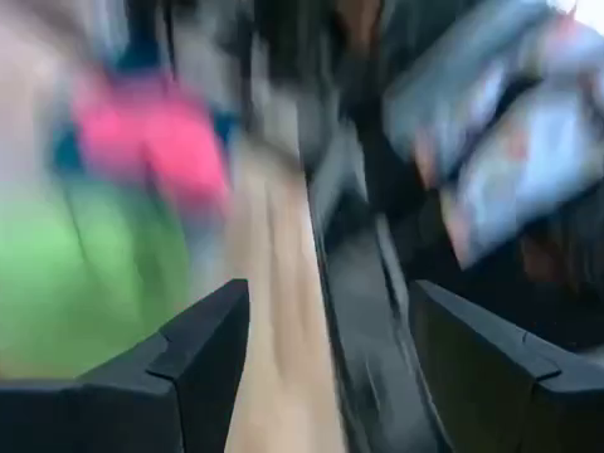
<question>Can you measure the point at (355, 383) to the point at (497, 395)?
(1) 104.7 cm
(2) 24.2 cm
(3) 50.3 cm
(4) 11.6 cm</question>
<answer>3</answer>
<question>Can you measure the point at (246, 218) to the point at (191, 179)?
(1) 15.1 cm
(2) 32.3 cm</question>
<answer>1</answer>
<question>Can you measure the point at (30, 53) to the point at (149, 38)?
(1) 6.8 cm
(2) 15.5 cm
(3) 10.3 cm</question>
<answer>2</answer>
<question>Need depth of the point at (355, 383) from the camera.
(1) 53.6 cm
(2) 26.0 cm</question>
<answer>1</answer>
